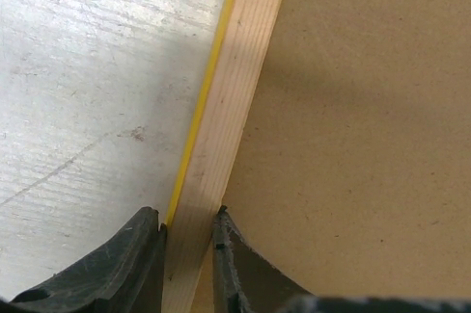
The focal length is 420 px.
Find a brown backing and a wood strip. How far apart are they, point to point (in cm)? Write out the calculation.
Brown backing: pixel (420, 187), depth ≈ 16.0 cm
Wood strip: pixel (243, 40), depth ≈ 13.7 cm
Difference across the image ≈ 8.6 cm
Depth difference = 16.0 - 13.7 = 2.3 cm
Straight-line distance = √(difference across the image² + depth difference²) = √(8.6² + 2.3²) = 8.9 cm
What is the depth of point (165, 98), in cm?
15.0
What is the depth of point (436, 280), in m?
0.170
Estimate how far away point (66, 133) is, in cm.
14.9
